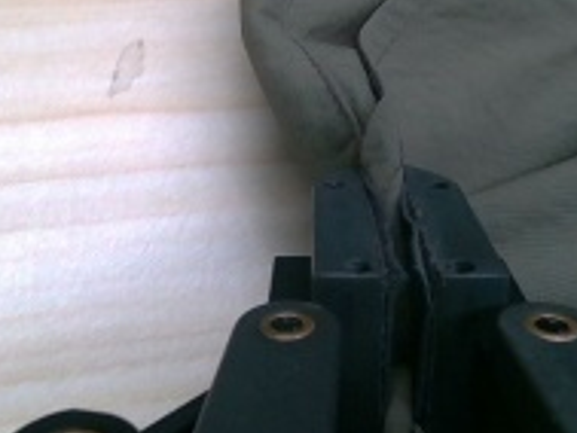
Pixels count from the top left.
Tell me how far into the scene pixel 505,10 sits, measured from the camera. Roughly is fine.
Looks like 16 centimetres.

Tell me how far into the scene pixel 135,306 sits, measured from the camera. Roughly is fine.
Looks like 13 centimetres.

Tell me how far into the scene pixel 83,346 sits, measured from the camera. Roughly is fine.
Looks like 12 centimetres.

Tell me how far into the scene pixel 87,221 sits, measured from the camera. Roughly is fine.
Looks like 13 centimetres.

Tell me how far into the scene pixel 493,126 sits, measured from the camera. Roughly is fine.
Looks like 14 centimetres.

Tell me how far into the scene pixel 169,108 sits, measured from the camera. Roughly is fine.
Looks like 15 centimetres.

